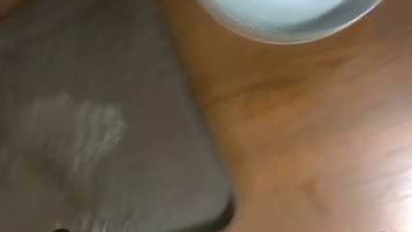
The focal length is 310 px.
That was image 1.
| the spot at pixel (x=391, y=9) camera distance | 10.9 inches |
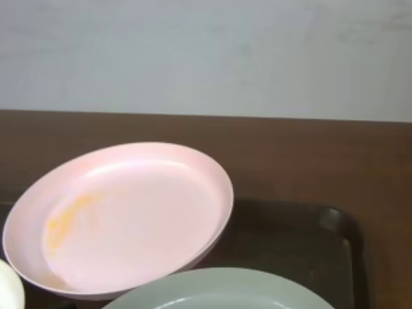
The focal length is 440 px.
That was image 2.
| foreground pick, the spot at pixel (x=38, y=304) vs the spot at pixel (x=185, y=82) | The spot at pixel (x=38, y=304) |
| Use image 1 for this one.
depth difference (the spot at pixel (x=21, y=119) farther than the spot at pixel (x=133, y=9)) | 2.1 inches |
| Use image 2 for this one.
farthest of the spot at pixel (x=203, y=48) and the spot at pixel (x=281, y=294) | The spot at pixel (x=203, y=48) |
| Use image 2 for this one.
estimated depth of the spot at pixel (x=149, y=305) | 12.3 inches |
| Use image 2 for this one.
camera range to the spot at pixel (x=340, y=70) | 22.6 inches |
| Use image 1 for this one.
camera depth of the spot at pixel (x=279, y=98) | 12.3 inches |
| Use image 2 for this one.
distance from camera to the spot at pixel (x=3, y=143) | 23.8 inches |
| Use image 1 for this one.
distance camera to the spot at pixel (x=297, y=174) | 12.7 inches |
